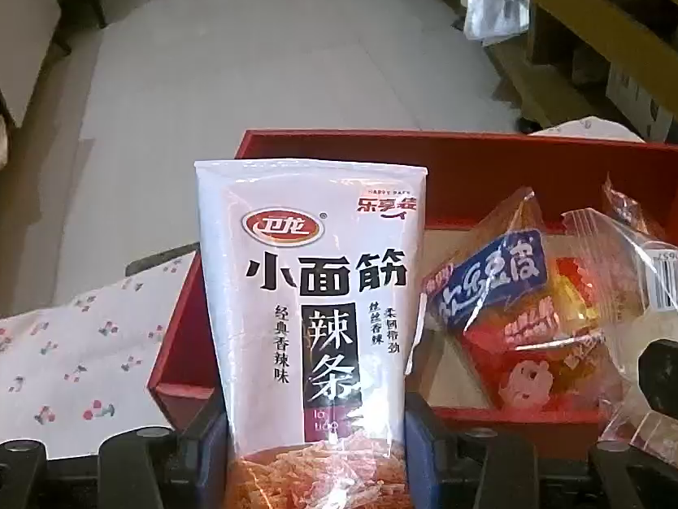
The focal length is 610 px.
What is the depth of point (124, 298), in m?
0.37
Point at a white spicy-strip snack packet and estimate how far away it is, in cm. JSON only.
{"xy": [309, 250], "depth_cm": 16.0}
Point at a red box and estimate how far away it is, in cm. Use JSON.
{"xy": [471, 170], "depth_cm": 35.8}
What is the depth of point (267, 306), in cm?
15.1
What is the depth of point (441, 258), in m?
0.37
